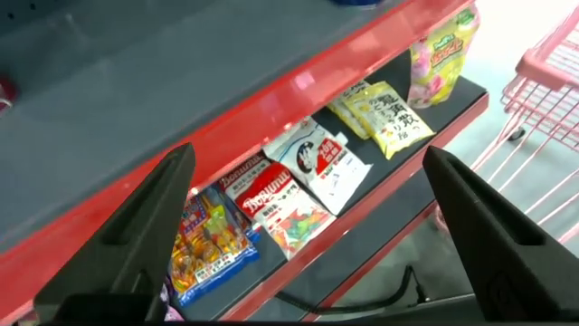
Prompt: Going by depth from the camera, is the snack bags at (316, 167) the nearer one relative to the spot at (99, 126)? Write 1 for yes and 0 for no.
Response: 0

